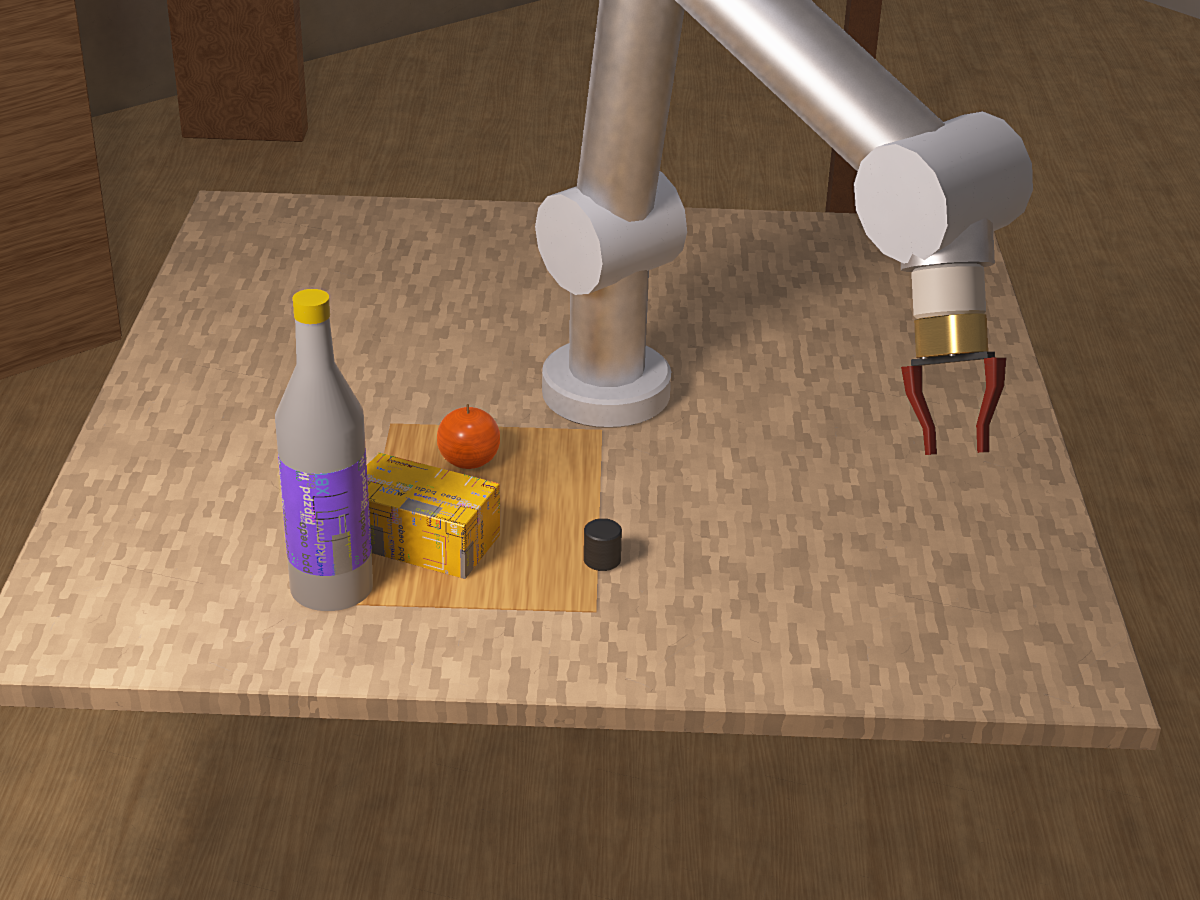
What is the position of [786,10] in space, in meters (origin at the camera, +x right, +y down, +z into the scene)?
(0.162, -0.382, 1.580)

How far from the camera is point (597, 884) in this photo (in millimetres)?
2312

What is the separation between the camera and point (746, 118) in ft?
14.317

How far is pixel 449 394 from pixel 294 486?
40.8cm

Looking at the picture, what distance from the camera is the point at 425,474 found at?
5.641 feet

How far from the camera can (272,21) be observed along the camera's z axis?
158.55 inches

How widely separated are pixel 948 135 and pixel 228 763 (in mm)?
1411

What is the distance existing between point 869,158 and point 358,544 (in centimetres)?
56.1

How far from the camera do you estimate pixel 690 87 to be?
4517mm

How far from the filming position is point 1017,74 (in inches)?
182.71

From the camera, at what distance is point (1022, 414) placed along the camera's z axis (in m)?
1.953

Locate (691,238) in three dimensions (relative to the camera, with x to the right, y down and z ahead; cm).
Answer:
(11.5, -26.5, 228.1)

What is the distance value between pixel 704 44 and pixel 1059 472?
3104 mm

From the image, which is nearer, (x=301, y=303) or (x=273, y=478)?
(x=301, y=303)

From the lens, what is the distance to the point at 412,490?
1.697 m

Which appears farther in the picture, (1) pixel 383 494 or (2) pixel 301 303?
(1) pixel 383 494

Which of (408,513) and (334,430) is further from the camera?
(408,513)
